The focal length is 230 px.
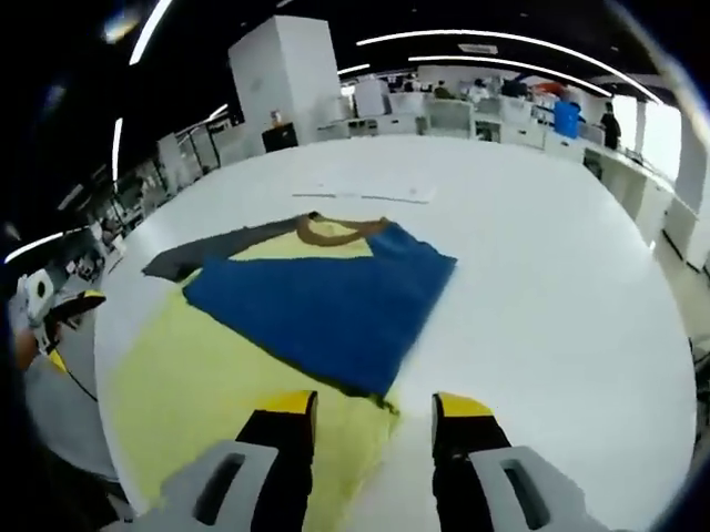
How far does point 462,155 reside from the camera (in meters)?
0.52

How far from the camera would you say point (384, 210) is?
1.093 ft

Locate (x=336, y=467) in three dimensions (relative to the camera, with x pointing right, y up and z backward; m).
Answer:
(-0.020, -0.112, -0.112)

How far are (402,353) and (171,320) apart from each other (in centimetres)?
29.5

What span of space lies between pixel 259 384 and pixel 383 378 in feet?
0.33

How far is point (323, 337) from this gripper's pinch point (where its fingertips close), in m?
0.07

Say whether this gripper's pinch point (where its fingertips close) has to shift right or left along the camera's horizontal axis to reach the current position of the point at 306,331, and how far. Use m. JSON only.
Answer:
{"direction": "left", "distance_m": 0.062}

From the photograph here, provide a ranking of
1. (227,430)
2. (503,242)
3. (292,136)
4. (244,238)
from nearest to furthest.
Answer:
(227,430) → (503,242) → (244,238) → (292,136)

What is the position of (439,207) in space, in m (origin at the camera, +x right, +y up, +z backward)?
(0.102, 0.112, -0.316)

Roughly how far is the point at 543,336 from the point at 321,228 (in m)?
0.28

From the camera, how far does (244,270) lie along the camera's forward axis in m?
0.26

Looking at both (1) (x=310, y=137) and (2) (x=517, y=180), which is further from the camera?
(1) (x=310, y=137)

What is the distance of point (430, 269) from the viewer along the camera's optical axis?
0.22 meters

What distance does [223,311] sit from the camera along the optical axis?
8.59 inches

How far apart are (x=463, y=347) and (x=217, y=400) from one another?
204 millimetres

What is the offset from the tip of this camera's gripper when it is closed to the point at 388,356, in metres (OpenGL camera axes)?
(0.003, 0.005, -0.032)

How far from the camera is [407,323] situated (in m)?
0.18

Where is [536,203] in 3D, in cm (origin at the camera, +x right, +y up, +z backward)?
(27.9, 13.7, -30.2)

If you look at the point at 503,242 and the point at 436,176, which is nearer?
the point at 503,242

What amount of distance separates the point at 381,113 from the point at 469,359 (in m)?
2.49

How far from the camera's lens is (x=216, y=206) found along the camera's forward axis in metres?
0.56

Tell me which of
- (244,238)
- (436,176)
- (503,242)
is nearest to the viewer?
(503,242)

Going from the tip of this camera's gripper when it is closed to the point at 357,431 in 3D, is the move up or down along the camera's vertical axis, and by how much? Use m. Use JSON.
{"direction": "down", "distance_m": 0.037}

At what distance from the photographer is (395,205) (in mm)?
339

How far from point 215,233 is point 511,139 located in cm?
217.3

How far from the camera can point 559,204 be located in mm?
295

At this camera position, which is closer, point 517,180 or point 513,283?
point 513,283
